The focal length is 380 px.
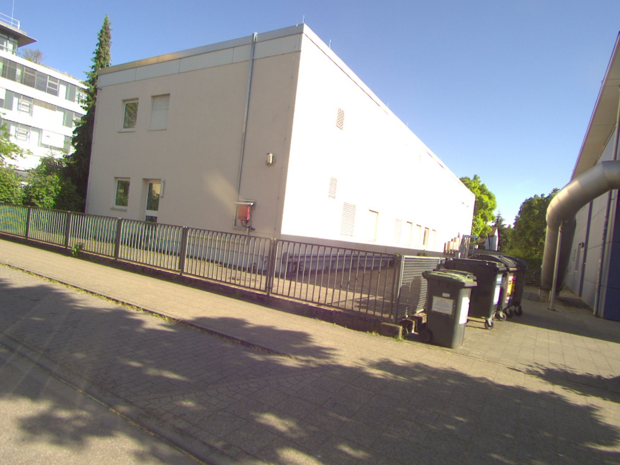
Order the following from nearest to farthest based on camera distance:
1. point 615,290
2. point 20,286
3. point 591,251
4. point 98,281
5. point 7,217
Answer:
point 20,286
point 98,281
point 615,290
point 7,217
point 591,251

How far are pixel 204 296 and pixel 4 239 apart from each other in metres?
10.4

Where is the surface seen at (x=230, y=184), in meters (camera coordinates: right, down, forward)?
(-3.01, -1.77, 14.62)

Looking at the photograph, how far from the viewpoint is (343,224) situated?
1720 cm

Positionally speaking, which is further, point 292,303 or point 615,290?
point 615,290

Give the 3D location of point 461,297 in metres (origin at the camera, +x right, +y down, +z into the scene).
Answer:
(2.21, 0.92, 5.57)

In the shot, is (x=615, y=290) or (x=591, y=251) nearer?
(x=615, y=290)

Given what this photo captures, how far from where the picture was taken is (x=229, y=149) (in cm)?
1478

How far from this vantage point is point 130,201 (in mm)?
17900

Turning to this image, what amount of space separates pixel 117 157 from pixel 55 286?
43.2ft

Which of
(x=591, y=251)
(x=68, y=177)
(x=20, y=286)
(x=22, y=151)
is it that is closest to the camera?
(x=20, y=286)

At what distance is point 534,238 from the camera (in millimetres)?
35003

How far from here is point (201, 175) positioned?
15.5 metres

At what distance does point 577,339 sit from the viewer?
7.61 metres

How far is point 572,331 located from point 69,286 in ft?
34.4

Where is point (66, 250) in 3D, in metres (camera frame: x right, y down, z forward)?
(-7.08, 0.49, 11.14)

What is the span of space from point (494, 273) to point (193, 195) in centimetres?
1198

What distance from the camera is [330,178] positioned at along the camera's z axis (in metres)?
15.8

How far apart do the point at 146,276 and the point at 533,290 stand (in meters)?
18.9

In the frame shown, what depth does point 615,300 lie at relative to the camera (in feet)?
35.2

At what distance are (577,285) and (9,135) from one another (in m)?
49.3

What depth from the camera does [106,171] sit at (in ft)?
62.5
